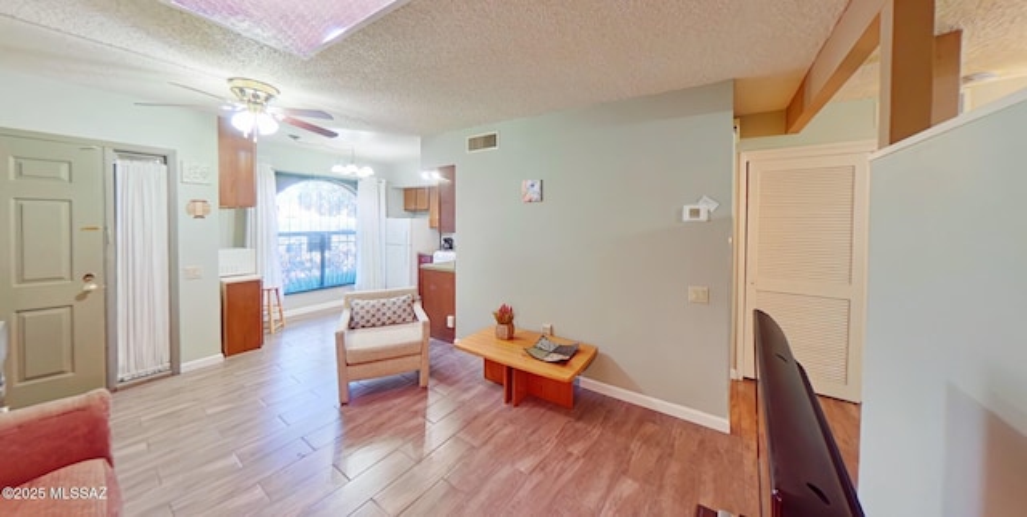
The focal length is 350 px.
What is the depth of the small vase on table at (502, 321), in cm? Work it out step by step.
Edge pixels: (503, 303), (506, 340)
Physical size ≈ 32.8 cm
Size in the image = √((506 - 503)² + (340 - 303)²) = 37 px
Depth = focal length · physical size / size in the image = 350 · 32.8 / 37 = 310.3 cm
